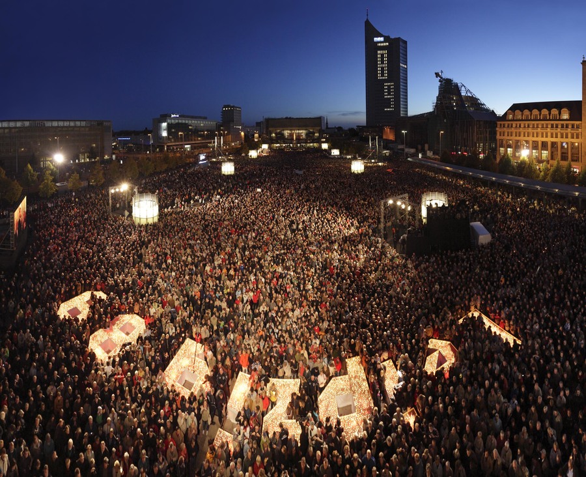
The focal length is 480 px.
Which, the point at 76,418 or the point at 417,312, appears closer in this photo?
the point at 76,418

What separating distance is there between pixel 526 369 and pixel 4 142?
3140 inches

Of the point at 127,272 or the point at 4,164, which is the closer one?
the point at 127,272

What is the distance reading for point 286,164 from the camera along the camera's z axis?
61062 mm

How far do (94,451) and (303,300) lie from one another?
8.28m

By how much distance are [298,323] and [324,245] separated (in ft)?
27.2

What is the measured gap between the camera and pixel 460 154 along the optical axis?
219 feet

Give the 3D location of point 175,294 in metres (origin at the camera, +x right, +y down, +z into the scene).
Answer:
(-3.95, 1.87, 15.99)

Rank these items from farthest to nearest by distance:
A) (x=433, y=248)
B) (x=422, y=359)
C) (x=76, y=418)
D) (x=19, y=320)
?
(x=433, y=248) > (x=19, y=320) > (x=422, y=359) > (x=76, y=418)

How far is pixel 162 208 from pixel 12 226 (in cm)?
1118

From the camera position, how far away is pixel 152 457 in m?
8.57

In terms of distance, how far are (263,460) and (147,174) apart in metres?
57.8

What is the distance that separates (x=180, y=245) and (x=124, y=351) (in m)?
9.88

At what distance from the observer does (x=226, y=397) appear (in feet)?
34.3

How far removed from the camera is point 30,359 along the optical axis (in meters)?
11.5

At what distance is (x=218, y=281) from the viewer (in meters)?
17.6

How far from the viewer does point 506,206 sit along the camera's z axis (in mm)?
28406

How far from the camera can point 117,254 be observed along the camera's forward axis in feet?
65.5

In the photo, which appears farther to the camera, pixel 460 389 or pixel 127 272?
pixel 127 272

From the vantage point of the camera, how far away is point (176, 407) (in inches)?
387

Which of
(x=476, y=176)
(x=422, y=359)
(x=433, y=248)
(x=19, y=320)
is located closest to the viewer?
(x=422, y=359)

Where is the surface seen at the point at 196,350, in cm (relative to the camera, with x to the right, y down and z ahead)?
(-236, 276, 1171)

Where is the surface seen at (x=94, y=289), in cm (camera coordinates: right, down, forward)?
(-684, 176, 1642)
